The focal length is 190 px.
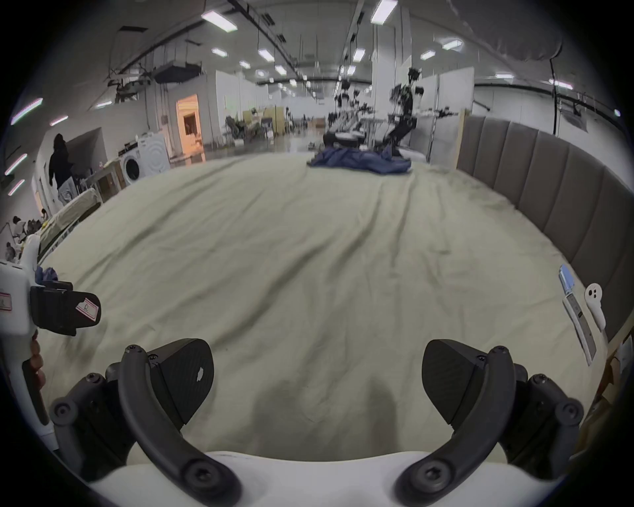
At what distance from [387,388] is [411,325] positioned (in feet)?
0.20

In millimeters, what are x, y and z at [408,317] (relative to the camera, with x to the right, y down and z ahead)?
(85, 58, 154)

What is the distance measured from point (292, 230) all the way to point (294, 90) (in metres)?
7.35

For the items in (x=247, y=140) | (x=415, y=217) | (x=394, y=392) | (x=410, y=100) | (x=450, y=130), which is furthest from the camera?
(x=247, y=140)

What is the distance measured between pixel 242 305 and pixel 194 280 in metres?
0.07

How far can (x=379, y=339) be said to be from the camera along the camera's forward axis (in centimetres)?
13.9

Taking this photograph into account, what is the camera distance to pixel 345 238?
0.25m

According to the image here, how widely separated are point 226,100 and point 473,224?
25.478 ft

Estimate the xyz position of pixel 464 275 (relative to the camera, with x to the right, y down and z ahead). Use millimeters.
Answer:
(190, 28, 193)

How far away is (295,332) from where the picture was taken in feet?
0.47

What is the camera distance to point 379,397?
4.02 inches

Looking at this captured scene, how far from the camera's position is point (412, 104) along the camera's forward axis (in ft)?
5.23

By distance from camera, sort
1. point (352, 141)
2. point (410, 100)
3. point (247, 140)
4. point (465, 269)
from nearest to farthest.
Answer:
point (465, 269), point (410, 100), point (352, 141), point (247, 140)

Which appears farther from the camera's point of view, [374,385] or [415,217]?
[415,217]

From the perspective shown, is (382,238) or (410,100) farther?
(410,100)

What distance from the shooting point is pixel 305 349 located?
133 mm

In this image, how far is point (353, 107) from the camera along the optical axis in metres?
3.06

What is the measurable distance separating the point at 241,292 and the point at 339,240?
5.36 inches

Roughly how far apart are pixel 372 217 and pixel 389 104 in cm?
615.6

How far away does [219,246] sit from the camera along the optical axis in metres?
0.23

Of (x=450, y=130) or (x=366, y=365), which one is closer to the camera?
(x=366, y=365)

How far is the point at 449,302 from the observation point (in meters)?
0.16

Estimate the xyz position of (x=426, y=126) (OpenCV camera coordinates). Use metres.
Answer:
(2.032, -2.354, 2.556)
